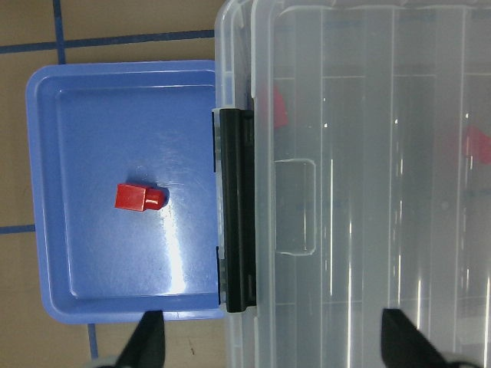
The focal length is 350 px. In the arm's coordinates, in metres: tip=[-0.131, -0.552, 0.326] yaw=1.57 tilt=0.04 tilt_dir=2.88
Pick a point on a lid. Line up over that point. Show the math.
Lid: at (110, 124)
Going straight down, the gripper lands at: (254, 211)
Gap right in the picture: about -0.191 m
Gap up in the picture: about 0.118 m
Picture right, in the arm's axes = (cos(yaw), sin(yaw)) = (cos(1.57), sin(1.57)) = (0.001, 1.000)
Picture up, in the arm's axes = (-sin(yaw), cos(yaw)) = (-1.000, 0.001)
Move = gap right * picture right + gap up * picture up = -0.191 * (0.001, 1.000) + 0.118 * (-1.000, 0.001) = (-0.118, -0.191) m
Goal = tip + move = (-0.131, -0.552) + (-0.118, -0.191) = (-0.249, -0.743) m
Distance to move = sqrt((-0.118)^2 + (-0.191)^2) = 0.225 m
Lined up to begin with (within 0.02 m)? 0.225 >= 0.02, so no
